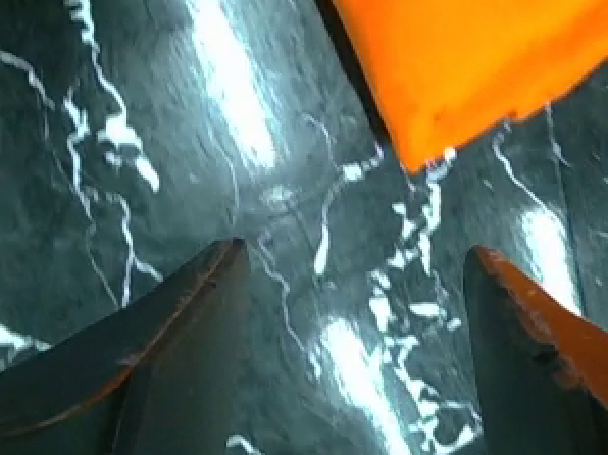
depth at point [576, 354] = 93 millimetres
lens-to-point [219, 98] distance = 244 millimetres
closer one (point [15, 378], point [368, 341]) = point [15, 378]
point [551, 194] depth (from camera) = 309 millimetres
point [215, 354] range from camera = 125 millimetres
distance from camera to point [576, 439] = 76 millimetres
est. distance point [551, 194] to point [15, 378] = 258 millimetres
